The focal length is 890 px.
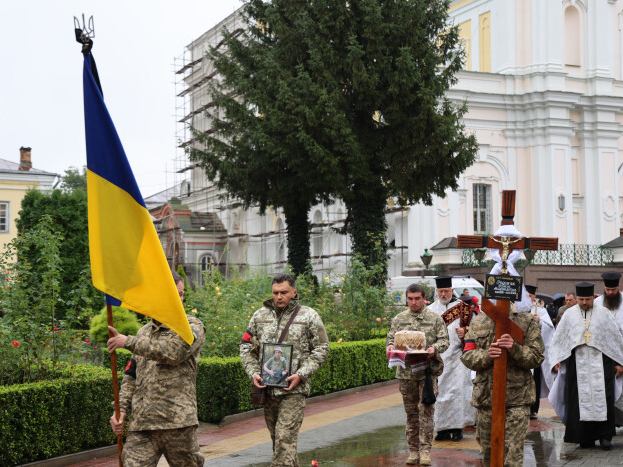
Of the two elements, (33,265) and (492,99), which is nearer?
(33,265)

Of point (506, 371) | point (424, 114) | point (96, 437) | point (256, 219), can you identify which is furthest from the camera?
point (256, 219)

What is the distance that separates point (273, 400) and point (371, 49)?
56.3 ft

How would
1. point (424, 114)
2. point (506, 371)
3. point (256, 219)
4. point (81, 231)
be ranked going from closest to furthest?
point (506, 371)
point (424, 114)
point (81, 231)
point (256, 219)

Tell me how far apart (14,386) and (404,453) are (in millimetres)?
4411

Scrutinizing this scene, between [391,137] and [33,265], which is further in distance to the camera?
[391,137]

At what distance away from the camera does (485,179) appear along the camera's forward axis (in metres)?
37.1

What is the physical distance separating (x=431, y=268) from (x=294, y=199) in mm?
8555

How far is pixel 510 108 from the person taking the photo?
1476 inches

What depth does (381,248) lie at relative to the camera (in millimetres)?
21627

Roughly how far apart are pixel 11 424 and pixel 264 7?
61.6ft

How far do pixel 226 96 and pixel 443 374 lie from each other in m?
16.2

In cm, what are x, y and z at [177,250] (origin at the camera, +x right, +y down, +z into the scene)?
(-708, 90, 4700)

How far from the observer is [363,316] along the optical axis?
703 inches

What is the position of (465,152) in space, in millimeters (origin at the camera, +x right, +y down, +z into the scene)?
(4266, -2244, 24574)

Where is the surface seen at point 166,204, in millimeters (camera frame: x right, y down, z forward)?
(-8174, -1635, 50165)

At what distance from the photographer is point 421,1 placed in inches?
956

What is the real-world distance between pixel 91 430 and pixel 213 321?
4297 millimetres

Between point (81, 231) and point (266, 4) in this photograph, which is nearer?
point (266, 4)

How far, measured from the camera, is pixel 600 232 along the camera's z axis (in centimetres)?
3759

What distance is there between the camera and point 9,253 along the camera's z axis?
10883 millimetres

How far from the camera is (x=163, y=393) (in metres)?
6.70

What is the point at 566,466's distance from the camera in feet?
30.7
